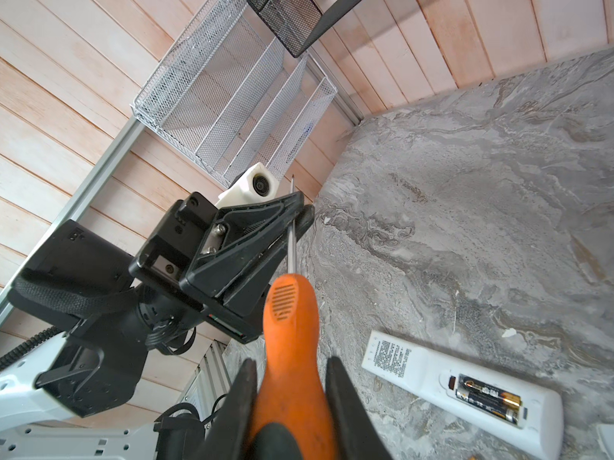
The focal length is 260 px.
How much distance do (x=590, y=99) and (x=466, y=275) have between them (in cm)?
25.0

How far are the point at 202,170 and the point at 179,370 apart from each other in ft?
1.634

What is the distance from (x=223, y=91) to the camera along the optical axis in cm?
57.3

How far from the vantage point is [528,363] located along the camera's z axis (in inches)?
10.15

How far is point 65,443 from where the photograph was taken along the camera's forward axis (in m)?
0.296

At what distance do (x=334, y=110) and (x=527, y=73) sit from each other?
1.463 ft

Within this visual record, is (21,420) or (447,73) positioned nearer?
(21,420)

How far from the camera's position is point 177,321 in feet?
0.598

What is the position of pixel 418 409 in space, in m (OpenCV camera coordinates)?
(0.121, 0.185, 0.296)

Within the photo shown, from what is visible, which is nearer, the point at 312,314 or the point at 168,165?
the point at 312,314

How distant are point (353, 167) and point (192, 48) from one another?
1.375 ft

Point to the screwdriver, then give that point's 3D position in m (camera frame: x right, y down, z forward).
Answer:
(290,319), at (-0.006, 0.026, 0.081)

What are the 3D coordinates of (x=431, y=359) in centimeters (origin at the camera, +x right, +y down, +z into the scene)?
(13.4, 13.3, 29.5)

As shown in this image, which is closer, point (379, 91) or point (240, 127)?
point (240, 127)

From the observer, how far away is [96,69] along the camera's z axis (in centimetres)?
48.0

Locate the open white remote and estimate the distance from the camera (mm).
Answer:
(426,372), 291 mm

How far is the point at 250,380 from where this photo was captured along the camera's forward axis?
2.83 inches

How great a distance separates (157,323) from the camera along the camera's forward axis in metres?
0.187

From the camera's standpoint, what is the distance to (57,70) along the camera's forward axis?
0.453 metres
